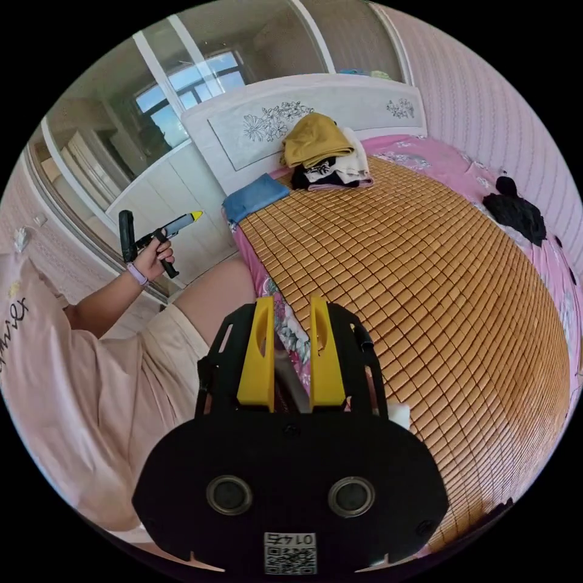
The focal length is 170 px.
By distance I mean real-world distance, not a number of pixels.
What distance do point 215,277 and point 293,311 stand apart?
221 millimetres

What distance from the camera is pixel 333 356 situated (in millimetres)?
73

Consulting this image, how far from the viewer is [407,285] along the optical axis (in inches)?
13.08

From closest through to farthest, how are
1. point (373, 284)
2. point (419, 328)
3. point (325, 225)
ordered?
point (419, 328) → point (373, 284) → point (325, 225)

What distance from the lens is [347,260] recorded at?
0.403 m

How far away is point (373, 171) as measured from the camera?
60.5cm

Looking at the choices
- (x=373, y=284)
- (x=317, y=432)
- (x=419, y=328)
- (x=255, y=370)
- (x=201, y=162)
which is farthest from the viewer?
(x=201, y=162)

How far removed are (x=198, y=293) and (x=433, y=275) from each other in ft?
1.855

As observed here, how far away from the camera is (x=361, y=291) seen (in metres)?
0.357

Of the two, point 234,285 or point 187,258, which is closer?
point 234,285

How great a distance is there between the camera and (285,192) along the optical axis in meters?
0.628

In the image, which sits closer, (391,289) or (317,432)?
(317,432)

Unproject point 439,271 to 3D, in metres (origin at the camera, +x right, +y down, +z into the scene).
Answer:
(0.363, -0.061, 0.321)

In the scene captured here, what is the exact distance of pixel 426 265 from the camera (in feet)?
1.112

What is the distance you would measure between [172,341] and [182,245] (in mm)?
1037

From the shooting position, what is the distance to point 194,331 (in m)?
0.312

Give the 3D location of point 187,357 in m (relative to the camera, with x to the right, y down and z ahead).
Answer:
(-0.199, 0.117, 0.278)

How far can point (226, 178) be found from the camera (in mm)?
733

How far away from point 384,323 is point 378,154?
40.21 inches

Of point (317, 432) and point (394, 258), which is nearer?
point (317, 432)

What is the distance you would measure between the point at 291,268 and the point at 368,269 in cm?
19.2

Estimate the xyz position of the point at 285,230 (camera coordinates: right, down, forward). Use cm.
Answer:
(-2.2, -21.2, 52.1)

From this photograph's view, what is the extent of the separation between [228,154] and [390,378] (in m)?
1.069
